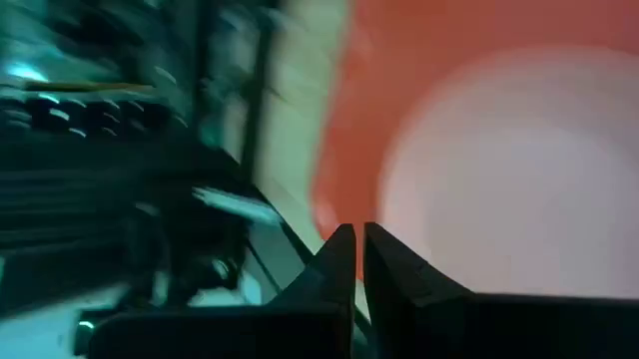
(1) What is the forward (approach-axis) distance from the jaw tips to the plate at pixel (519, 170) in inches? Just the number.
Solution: 5.2
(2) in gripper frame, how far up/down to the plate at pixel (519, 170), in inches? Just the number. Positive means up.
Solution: -0.9
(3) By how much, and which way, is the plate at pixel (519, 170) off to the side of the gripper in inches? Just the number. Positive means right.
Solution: +5.3
